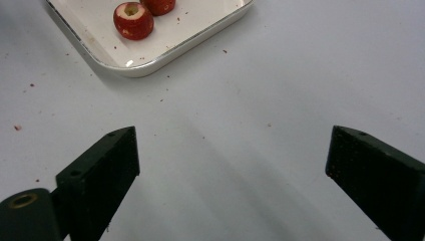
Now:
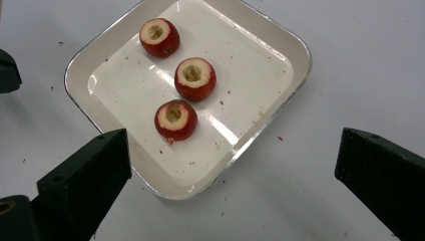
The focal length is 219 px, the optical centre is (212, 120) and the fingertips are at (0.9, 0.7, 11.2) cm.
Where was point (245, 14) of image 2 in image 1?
out of view
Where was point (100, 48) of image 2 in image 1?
out of view
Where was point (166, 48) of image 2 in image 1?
out of view
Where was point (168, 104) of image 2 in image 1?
[129, 3]
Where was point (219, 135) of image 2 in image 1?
[170, 41]
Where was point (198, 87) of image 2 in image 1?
out of view
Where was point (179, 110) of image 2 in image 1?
[138, 8]
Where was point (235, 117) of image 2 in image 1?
[187, 31]
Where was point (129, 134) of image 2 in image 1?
[89, 32]
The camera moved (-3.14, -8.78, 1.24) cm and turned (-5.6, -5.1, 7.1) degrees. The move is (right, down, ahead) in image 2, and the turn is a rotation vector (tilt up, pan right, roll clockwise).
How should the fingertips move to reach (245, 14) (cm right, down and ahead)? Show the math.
Same point in image 1: out of view, so can't triangulate
Estimated depth ≈ 18.0 cm
Right of the camera = (x - centre x) × depth / focal length = (245 - 212) × 18.0 / 219 = 2.7 cm
Down from the camera = (y - centre y) × depth / focal length = (14 - 120) × 18.0 / 219 = -8.7 cm
From the fingertips = (right, down, depth) - fingertips = (2.7, -8.7, 18.0) - (0.9, 0.7, 11.2) = (1.8, -9.4, 6.8) cm
If I closed now, would that point be between the fingertips? no
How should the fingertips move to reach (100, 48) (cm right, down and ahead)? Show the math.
Same point in image 1: out of view, so can't triangulate
Estimated depth ≈ 18.5 cm
Right of the camera = (x - centre x) × depth / focal length = (100 - 212) × 18.5 / 219 = -9.5 cm
Down from the camera = (y - centre y) × depth / focal length = (48 - 120) × 18.5 / 219 = -6.1 cm
From the fingertips = (right, down, depth) - fingertips = (-9.5, -6.1, 18.5) - (0.9, 0.7, 11.2) = (-10.4, -6.8, 7.3) cm
If I closed now, would that point be between the fingertips? no
